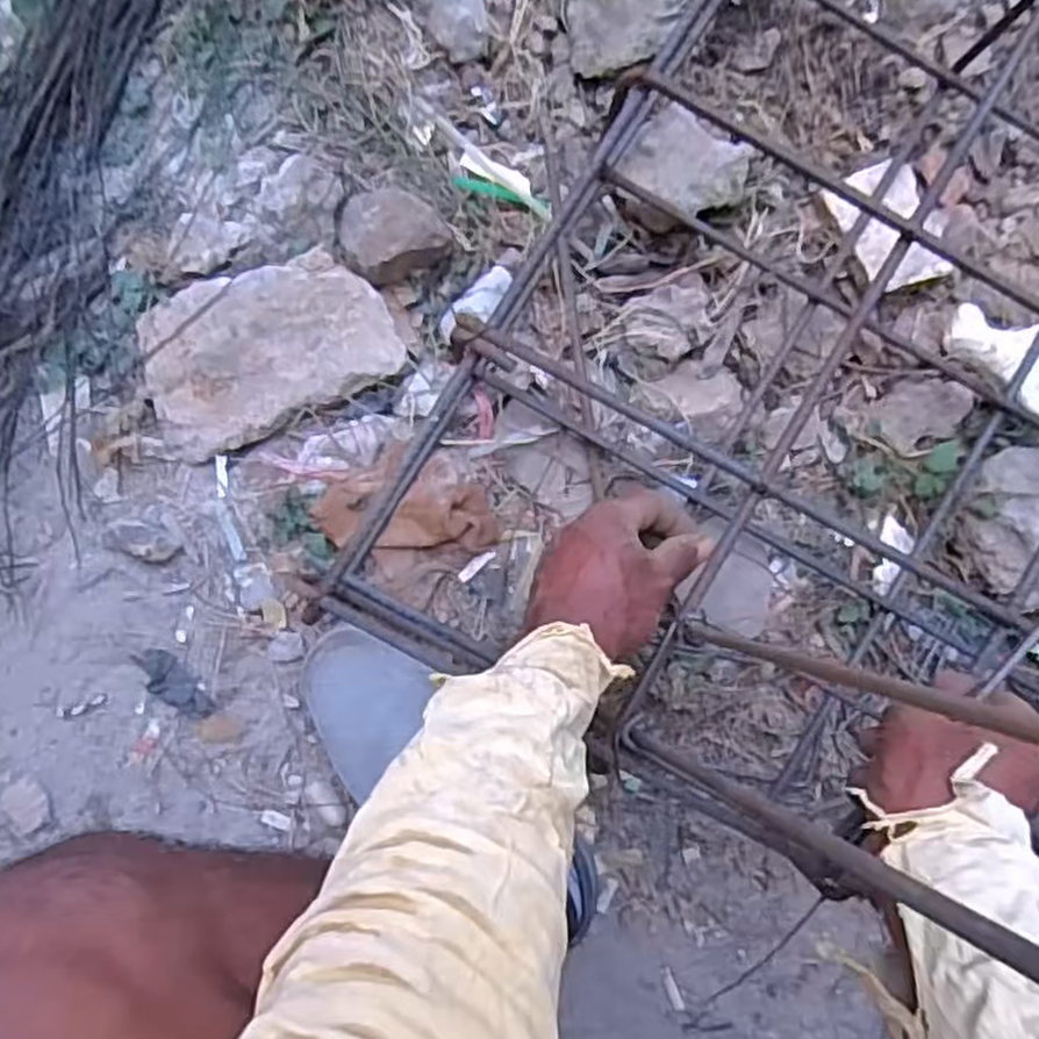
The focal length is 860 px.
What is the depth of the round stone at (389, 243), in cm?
64.6
